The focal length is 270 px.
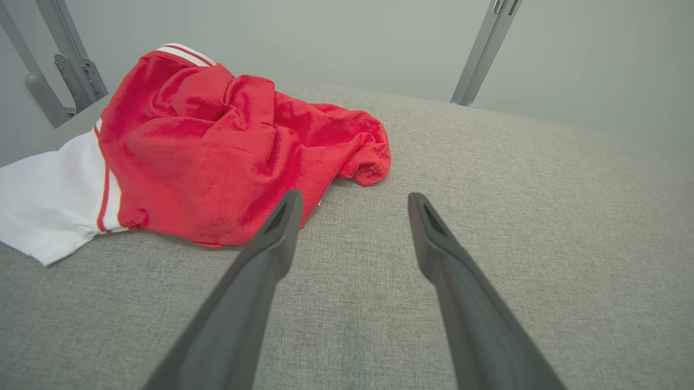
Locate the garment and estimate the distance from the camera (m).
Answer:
(217,151), 0.174 m

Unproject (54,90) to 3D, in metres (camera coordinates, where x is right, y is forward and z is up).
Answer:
(-0.638, 0.536, 0.213)

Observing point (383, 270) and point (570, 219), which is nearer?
point (383, 270)

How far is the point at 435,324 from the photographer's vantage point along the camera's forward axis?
158 mm

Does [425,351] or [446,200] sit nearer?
[425,351]

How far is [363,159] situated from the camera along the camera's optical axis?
217 millimetres

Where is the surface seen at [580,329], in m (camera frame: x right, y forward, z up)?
(0.155, 0.166, -0.094)

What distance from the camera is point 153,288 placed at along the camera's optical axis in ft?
0.490

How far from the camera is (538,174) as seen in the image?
10.80 inches

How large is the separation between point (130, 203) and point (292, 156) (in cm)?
11.3

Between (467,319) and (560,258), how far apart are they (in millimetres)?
196

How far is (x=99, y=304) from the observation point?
0.140m

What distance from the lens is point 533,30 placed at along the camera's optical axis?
553 millimetres

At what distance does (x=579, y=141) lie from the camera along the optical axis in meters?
0.359

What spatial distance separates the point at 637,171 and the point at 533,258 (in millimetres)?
270

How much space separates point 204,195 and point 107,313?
8.1cm

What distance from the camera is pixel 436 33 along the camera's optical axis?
0.540m

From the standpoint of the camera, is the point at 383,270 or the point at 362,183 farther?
the point at 362,183
